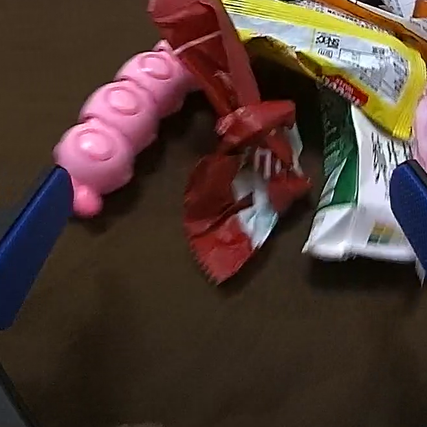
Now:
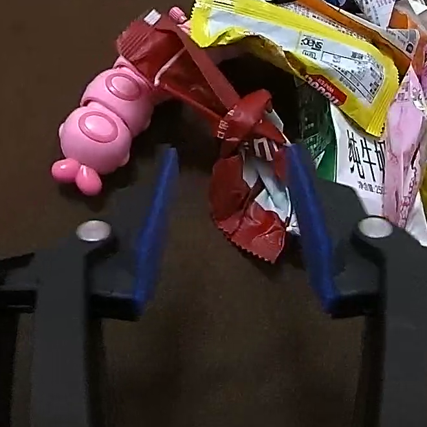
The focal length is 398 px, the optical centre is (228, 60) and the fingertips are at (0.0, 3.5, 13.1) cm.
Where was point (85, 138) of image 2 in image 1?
[81, 157]
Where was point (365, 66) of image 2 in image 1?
[388, 61]
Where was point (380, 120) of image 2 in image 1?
[408, 120]
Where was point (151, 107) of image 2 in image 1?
[155, 121]
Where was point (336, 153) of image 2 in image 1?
[358, 160]
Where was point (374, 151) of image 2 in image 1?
[402, 154]
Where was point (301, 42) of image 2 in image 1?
[315, 40]
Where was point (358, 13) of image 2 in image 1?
[378, 5]
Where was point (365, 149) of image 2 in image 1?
[393, 153]
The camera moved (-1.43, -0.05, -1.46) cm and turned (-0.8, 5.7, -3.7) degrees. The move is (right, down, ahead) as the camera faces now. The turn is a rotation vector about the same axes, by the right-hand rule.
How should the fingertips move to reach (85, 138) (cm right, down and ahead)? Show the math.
Same point in image 1: (81, 157)
Lens distortion: noticeable, but triangulation still works here
With the camera's turn undone = (81, 157) rotated by (0.8, -5.7, 3.7) degrees = (29, 144)
Disparity in x = 29 - 85 = -56 px
Pixels from centre = 29 - 228 = -199 px
Depth = (focal length * move right - pixels from centre * move ahead) / disparity = (398 * (-1.43) - (-199) * (-1.46)) / (-56) = (-569.14 - 290.54) / (-56) = -859.68 / (-56) = 15.4 cm
Right of the camera ~ -5.9 cm
Down from the camera ~ 3.2 cm
From the fingertips = (right, down, depth) - fingertips = (-5.9, 3.2, 15.4) - (0.0, 3.5, 13.1) = (-5.9, -0.3, 2.3) cm
Between the fingers? no
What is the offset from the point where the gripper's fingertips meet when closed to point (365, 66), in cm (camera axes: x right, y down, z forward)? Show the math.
Same point in image 1: (388, 61)
Lens distortion: too large to triangulate
Depth by eye ~ 20.3 cm
Right of the camera ~ 7.3 cm
Down from the camera ~ 0.3 cm
From the fingertips = (right, down, depth) - fingertips = (7.3, 0.3, 20.3) - (0.0, 3.5, 13.1) = (7.3, -3.2, 7.2) cm
Between the fingers? no
